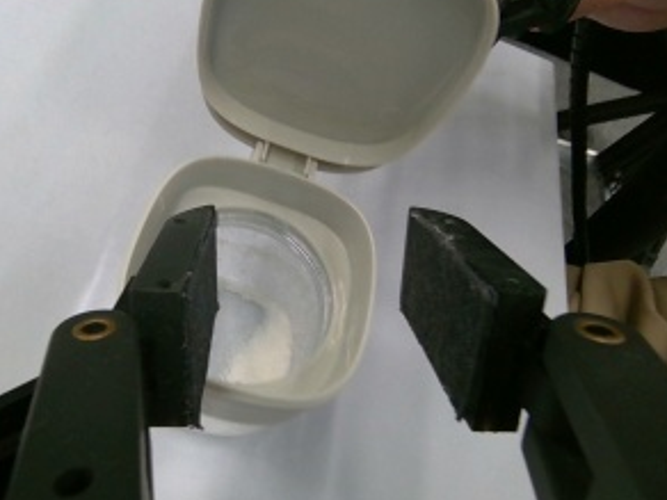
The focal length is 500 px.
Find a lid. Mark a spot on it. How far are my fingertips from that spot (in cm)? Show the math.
Where the fingertips would meet: at (307, 248), depth ~ 11.2 cm
Lid: at (346, 49), depth ~ 13.5 cm
Ahead = object depth - fingertip depth = 13.5 - 11.2 = 2.3 cm
Right of the fingertips ~ 1.3 cm
Down from the fingertips ~ -5.4 cm
Straight-line distance = sqrt(ahead**2 + right**2 + down**2) = sqrt(2.3**2 + 1.3**2 + (-5.4)**2) = 6.0 cm
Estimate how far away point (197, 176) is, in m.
0.163
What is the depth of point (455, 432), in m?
0.246
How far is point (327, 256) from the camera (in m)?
0.172
